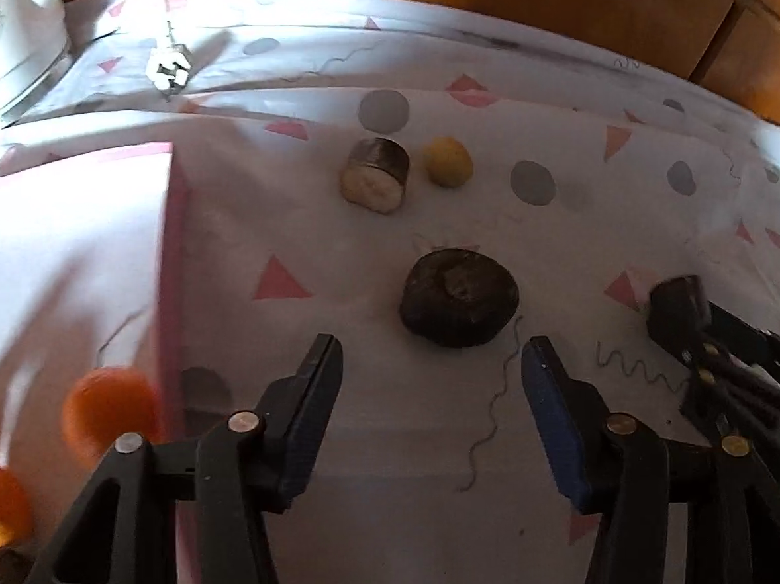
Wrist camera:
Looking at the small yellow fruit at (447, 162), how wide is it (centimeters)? 2.7 centimeters
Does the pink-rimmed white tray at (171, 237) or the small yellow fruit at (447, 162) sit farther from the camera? the small yellow fruit
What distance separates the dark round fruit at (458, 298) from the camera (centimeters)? 15.9 centimeters
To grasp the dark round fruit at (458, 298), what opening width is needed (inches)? 1.8 inches
